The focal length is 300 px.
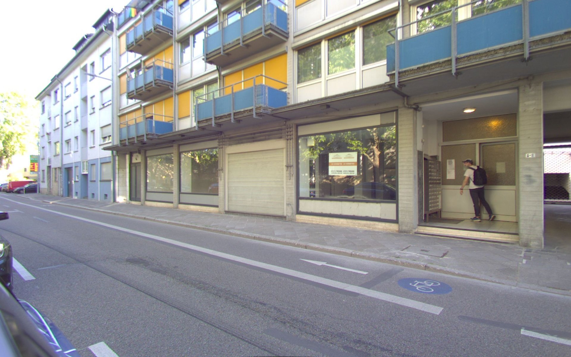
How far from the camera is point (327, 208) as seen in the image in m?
9.64

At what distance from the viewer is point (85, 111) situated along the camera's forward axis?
90.6 feet

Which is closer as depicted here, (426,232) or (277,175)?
(426,232)

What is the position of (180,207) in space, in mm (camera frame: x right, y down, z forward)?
(-5276, 1553, 15593)

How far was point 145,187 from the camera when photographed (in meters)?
18.4

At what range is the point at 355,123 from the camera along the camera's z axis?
8960mm

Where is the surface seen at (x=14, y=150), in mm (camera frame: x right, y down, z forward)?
(-66948, -6643, 74513)

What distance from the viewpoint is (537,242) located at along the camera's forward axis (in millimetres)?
6130

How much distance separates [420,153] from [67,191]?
116 ft

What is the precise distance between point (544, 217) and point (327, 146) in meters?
11.0

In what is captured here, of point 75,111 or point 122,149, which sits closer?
point 122,149

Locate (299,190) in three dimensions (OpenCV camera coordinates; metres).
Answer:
(0.66, 0.45, 10.43)

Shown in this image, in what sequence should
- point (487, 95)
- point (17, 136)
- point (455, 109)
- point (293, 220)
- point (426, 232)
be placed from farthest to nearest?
point (17, 136) > point (293, 220) > point (455, 109) > point (426, 232) > point (487, 95)

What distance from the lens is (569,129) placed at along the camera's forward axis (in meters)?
9.54

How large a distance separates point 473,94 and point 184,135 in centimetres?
1139

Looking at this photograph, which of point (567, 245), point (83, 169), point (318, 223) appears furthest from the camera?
point (83, 169)

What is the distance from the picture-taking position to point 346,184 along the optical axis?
66.6 feet

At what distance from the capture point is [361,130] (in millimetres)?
9029

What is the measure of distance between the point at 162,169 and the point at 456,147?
16.5m

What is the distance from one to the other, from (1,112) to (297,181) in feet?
325

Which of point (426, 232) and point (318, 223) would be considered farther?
point (318, 223)

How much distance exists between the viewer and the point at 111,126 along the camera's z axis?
21.8 metres

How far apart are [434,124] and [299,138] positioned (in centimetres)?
440
